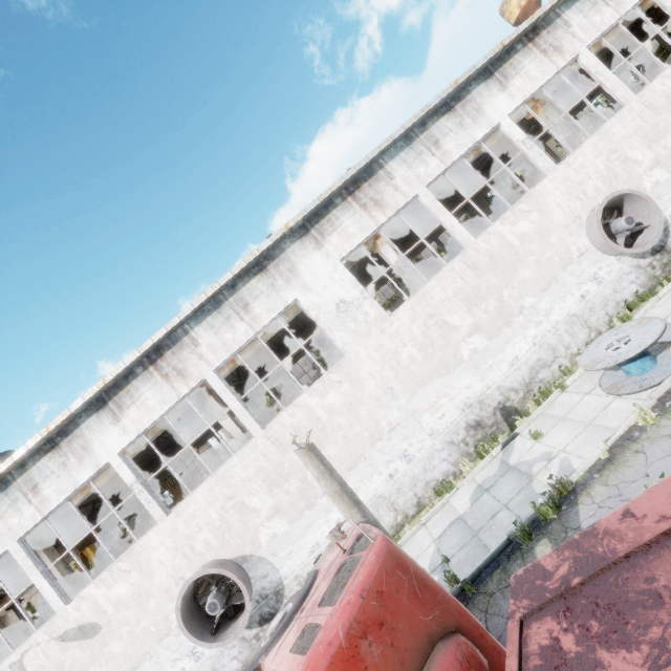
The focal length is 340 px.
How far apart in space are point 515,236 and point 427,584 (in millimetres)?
11297

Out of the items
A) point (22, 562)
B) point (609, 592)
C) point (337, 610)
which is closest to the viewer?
point (609, 592)

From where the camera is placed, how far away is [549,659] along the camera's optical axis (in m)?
2.09

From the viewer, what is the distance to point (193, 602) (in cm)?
1073

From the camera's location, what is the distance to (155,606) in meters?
10.6

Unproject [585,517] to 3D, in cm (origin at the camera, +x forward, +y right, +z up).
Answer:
(647, 482, -351)

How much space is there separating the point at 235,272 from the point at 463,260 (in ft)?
25.8

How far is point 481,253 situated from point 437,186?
199 inches

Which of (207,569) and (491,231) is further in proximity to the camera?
(491,231)

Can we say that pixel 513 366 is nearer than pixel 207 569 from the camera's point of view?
No

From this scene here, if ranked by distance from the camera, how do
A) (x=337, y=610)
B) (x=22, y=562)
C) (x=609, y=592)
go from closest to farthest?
(x=609, y=592) < (x=337, y=610) < (x=22, y=562)

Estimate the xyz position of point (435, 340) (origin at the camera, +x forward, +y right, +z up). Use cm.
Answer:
(1144, 341, -16)

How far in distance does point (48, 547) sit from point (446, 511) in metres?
15.9

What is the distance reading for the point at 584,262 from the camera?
11.7 metres

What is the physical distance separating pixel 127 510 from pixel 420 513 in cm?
1719

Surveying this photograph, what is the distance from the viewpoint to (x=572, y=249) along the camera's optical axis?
11.8 metres

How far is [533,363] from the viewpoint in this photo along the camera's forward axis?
11.4 metres

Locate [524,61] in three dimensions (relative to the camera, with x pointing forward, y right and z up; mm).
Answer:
(12430, 7011, 10157)

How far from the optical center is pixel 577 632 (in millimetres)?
2098

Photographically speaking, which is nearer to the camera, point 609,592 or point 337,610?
point 609,592

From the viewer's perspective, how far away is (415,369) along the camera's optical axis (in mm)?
11344

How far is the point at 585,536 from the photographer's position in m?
2.54

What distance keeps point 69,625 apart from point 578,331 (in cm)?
1908
